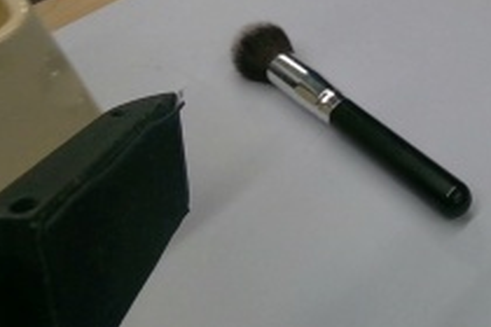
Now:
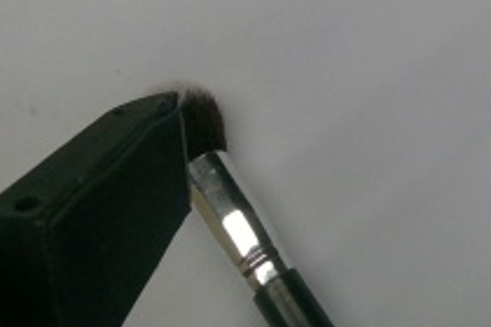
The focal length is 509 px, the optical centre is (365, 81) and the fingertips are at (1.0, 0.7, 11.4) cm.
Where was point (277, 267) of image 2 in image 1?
[337, 95]
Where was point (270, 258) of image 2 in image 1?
[330, 91]
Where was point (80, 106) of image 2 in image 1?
[190, 60]
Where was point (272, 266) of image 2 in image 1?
[333, 94]
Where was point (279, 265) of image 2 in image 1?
[338, 94]
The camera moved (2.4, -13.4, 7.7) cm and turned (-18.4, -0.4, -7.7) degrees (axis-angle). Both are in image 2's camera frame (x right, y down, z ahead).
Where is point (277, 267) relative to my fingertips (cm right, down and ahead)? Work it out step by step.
In image 1: (337, 95)
Lens distortion: small
Corrected for the turn = (337, 95) rotated by (18.4, 0.4, 7.7) degrees = (349, -76)
Disparity in y = -76 - 267 = -343 px
Pixels from centre = -76 - 81 = -157 px
Depth = (focal length · move down - pixels from centre · move ahead) / disparity = (509 · (-13.4) - (-157) · 7.7) / (-343) = (-6820.6 - (-1208.9)) / (-343) = -5611.7 / (-343) = 16.4 cm
Right of the camera = (x - centre x) · depth / focal length = (277 - 365) · 16.4 / 509 = -2.8 cm
Down from the camera = (y - centre y) · depth / focal length = (267 - 81) · 16.4 / 509 = 6.0 cm
From the fingertips = (right, down, depth) - fingertips = (-2.8, 6.0, 16.4) - (1.0, 0.7, 11.4) = (-3.8, 5.3, 5.0) cm
Would closing now pinch that exact spot? no
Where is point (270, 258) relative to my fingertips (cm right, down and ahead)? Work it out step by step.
In image 1: (330, 91)
Lens distortion: small
Corrected for the turn = (330, 91) rotated by (18.4, 0.4, 7.7) degrees = (342, -82)
Disparity in y = -82 - 258 = -340 px
Pixels from centre = -82 - 81 = -163 px
Depth = (focal length · move down - pixels from centre · move ahead) / disparity = (509 · (-13.4) - (-163) · 7.7) / (-340) = (-6820.6 - (-1255.1)) / (-340) = -5565.5 / (-340) = 16.4 cm
Right of the camera = (x - centre x) · depth / focal length = (270 - 365) · 16.4 / 509 = -3.1 cm
Down from the camera = (y - centre y) · depth / focal length = (258 - 81) · 16.4 / 509 = 5.7 cm
From the fingertips = (right, down, depth) - fingertips = (-3.1, 5.7, 16.4) - (1.0, 0.7, 11.4) = (-4.1, 5.0, 5.0) cm
Would closing now pinch that exact spot? no
